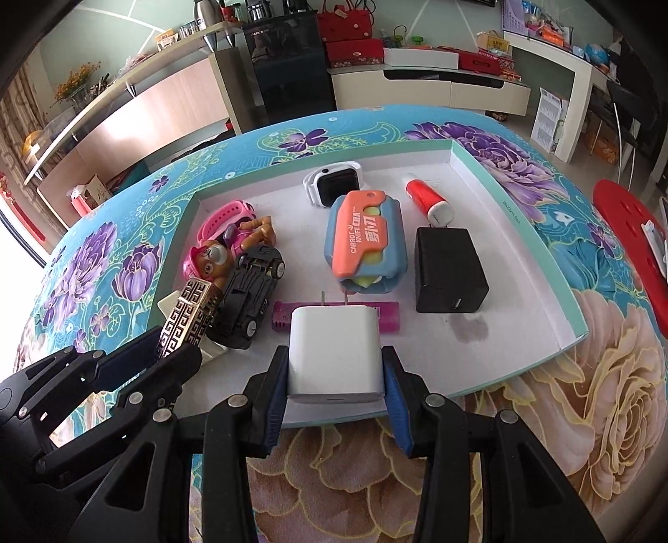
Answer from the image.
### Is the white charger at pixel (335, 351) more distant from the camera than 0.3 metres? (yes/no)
No.

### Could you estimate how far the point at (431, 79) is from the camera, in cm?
Approximately 93.4 centimetres.

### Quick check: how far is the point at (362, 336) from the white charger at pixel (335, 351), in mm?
Approximately 13 millimetres.

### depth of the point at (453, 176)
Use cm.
Approximately 22.8 centimetres.

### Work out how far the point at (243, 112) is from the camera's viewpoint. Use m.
Approximately 0.890 metres.

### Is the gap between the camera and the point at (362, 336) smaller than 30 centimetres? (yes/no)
Yes.

